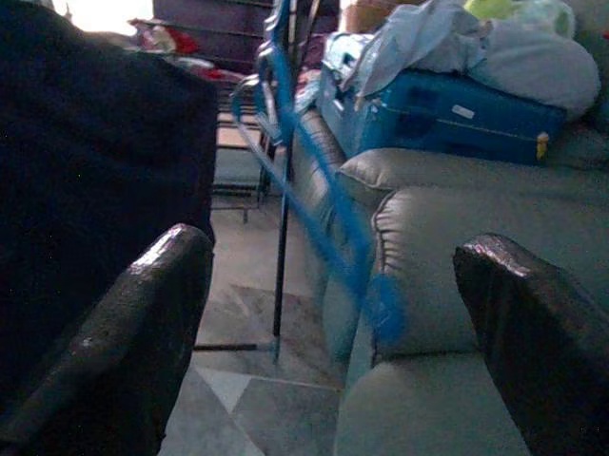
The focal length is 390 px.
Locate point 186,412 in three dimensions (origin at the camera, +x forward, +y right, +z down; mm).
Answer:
(783, -248, 388)

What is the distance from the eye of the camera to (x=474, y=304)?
0.301 ft

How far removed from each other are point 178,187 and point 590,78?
0.885 m

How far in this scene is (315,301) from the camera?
1035 mm

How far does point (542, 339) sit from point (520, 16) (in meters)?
0.985

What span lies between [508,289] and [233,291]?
1021 mm

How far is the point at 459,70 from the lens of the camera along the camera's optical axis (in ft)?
2.352

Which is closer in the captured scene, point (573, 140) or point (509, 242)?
point (509, 242)

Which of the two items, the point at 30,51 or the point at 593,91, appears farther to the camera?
the point at 593,91

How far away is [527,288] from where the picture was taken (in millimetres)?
71

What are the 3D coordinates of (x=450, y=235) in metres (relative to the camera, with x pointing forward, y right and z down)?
(0.492, 0.185, 0.014)

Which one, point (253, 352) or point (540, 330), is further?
point (253, 352)

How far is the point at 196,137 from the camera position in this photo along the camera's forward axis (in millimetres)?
375

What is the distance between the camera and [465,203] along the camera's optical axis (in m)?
0.538

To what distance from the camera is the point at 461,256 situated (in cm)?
9.7

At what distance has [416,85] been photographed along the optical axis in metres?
0.699

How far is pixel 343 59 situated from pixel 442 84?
247 mm

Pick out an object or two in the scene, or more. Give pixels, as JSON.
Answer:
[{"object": "blue hanger", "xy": [320, 191]}, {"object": "navy garment", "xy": [96, 191]}]
